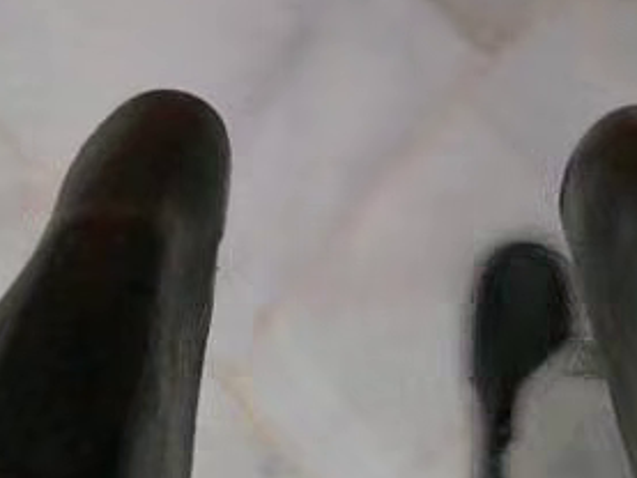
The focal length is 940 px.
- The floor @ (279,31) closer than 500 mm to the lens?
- nope
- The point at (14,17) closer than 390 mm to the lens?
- nope
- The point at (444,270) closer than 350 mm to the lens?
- nope
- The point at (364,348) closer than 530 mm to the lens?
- nope
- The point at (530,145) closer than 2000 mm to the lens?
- yep
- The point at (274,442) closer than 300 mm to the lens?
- nope
